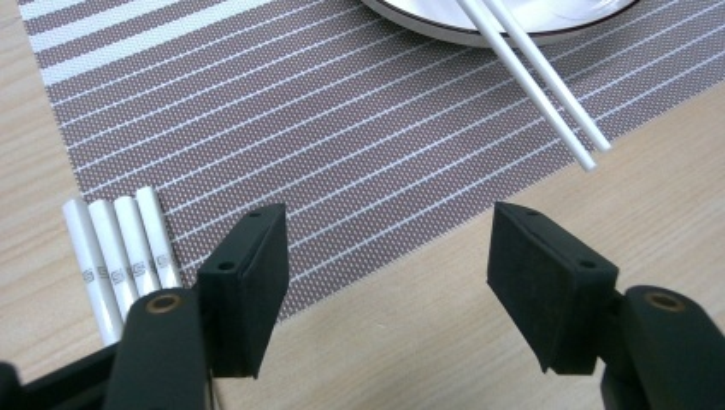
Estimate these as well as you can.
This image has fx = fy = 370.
The estimated depth of pixel (447, 164) from the camera is 16.9cm.
For pixel (532, 91) versus pixel (122, 173), the deeper object is pixel (122, 173).
Along the camera's viewing axis, pixel (24, 255) is 15.1cm out.
In camera coordinates, pixel (67, 36) has a depth of 18.7cm.
Looking through the camera, pixel (38, 53) is about 18.3cm away.
The range from the camera to pixel (513, 130) is 17.6cm.
Going straight from pixel (24, 255) to pixel (447, 164) covers 18.2cm.
